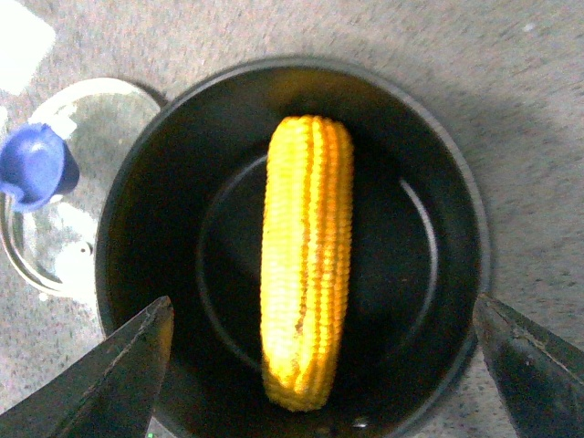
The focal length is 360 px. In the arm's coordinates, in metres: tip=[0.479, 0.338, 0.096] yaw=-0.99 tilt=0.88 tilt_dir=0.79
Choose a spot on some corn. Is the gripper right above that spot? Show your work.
Corn: pixel (307, 256)
Where the gripper would land: (353, 328)
Gap right in the image ≈ -0.017 m
Gap up in the image ≈ 0.032 m
Image right, in the arm's axes = (cos(yaw), sin(yaw)) = (cos(-0.99), sin(-0.99)) = (0.549, -0.836)
Image up, in the arm's axes = (-sin(yaw), cos(yaw)) = (0.836, 0.549)
Move = gap right · image right + gap up · image up = -0.017 · (0.549, -0.836) + 0.032 · (0.836, 0.549) = (0.017, 0.032) m
Target = tip + move = (0.479, 0.338) + (0.017, 0.032) = (0.496, 0.370) m
Distance to move = √(0.017² + 0.032²) = 0.036 m
Lined up (within 0.02 m)? 0.036 ≥ 0.02, so no
